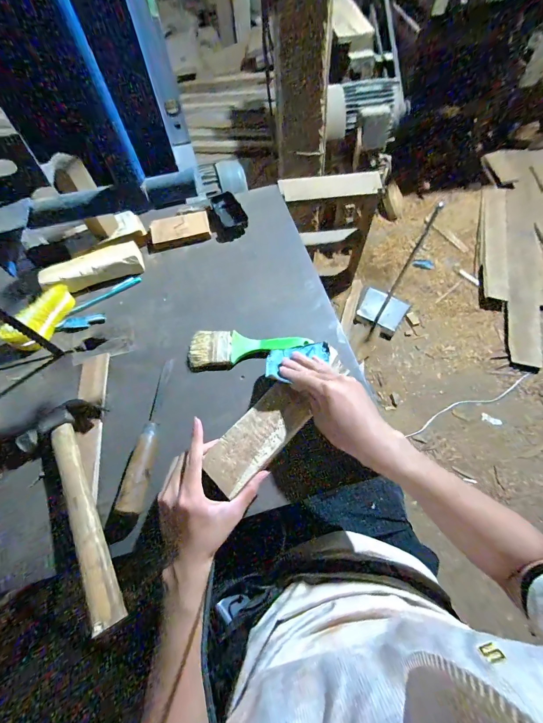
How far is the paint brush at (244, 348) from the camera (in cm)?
49.8
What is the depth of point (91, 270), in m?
0.545
